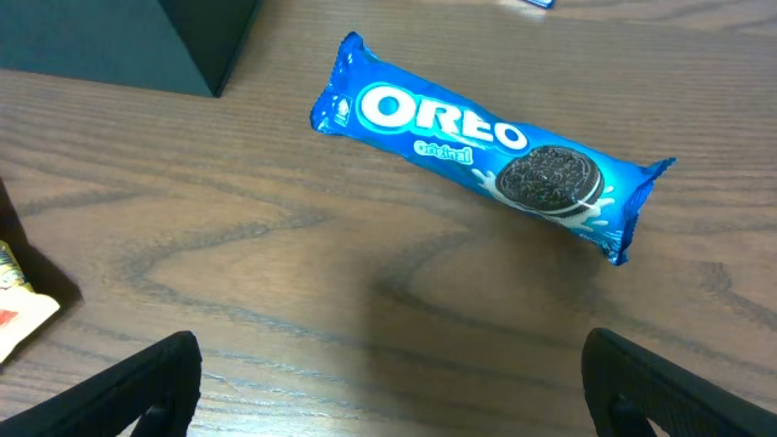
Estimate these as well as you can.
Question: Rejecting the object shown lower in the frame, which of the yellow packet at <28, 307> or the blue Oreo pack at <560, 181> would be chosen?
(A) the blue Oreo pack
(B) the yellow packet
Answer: A

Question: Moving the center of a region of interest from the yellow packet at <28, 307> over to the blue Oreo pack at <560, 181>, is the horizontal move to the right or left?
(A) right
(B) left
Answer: A

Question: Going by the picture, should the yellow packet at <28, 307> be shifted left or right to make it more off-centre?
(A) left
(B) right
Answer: A

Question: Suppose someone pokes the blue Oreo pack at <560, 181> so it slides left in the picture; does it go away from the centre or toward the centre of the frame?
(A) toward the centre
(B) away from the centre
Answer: A

